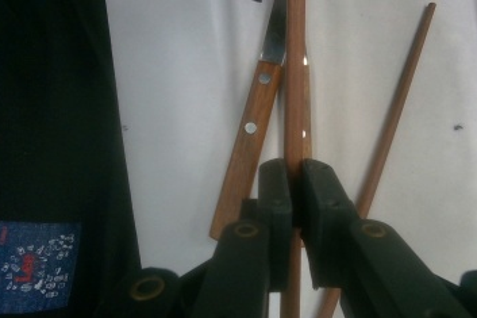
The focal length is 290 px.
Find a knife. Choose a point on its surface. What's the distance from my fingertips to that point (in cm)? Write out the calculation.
Where the fingertips would meet: at (290, 179), depth ≈ 11.2 cm
Knife: at (245, 159), depth ≈ 15.3 cm
Forward = object depth − fingertip depth = 15.3 − 11.2 = 4.1 cm
Right of the fingertips ≈ -2.0 cm
Down from the fingertips ≈ -0.8 cm
Distance = √(forward² + right² + down²) = √(4.1² + (-2.0)² + (-0.8)²) = 4.6 cm
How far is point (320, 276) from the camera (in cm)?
7.5
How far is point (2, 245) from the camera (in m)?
0.161
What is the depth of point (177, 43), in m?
0.161
